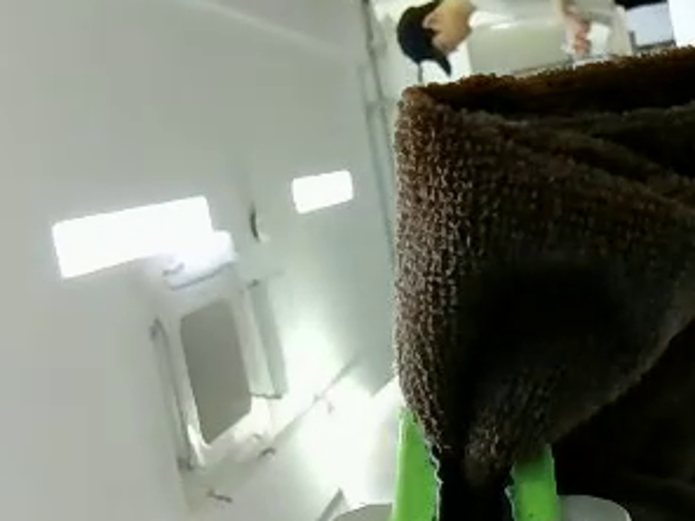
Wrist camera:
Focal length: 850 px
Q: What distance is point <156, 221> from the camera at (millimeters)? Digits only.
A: 3141
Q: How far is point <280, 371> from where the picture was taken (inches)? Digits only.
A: 155.1
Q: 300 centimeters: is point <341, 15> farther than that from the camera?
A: yes
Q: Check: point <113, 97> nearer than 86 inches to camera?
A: no
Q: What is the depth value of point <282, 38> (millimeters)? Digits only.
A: 4526
